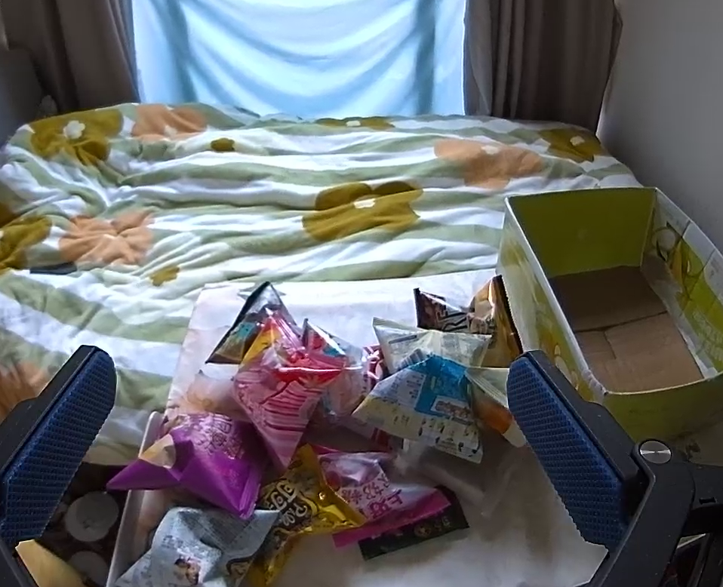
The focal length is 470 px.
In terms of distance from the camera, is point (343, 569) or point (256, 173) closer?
point (343, 569)

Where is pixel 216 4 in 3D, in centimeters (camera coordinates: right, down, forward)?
(-50.9, -102.7, 138.0)

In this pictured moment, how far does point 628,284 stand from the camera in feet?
1.955

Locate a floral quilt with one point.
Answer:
(201, 209)

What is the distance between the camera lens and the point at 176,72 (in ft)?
5.026

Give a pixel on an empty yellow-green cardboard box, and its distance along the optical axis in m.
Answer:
[615,287], 0.594 m

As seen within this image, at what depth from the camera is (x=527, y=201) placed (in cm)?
55.6

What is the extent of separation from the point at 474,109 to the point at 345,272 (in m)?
1.055

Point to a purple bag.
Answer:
[201,455]

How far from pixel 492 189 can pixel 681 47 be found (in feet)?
2.484

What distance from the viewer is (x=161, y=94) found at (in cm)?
158.0

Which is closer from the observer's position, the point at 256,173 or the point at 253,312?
the point at 253,312

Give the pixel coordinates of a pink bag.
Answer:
(285, 398)

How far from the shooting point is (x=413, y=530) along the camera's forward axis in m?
0.376

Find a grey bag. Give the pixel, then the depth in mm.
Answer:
(192, 566), 289 mm

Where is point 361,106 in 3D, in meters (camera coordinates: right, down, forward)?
(0.010, -0.713, 1.680)

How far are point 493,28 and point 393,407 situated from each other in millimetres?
1404

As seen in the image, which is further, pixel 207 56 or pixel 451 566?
pixel 207 56

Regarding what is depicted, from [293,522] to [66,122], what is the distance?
1.328 m

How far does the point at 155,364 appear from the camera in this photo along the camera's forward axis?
2.475 ft

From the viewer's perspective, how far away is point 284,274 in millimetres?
920

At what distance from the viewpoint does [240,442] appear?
0.390 m
